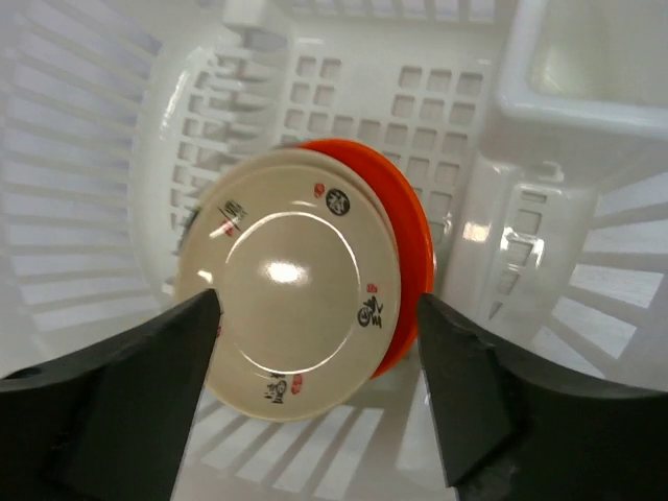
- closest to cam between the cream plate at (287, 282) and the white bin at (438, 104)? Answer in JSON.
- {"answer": "cream plate"}
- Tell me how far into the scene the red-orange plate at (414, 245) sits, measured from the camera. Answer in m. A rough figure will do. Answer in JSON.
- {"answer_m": 0.21}
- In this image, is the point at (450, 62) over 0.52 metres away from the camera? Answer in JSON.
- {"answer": false}
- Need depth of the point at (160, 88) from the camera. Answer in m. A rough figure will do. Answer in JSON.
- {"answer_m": 0.36}
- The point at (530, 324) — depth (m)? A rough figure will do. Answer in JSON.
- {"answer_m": 0.27}
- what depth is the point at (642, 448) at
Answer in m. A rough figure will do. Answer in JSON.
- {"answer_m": 0.05}
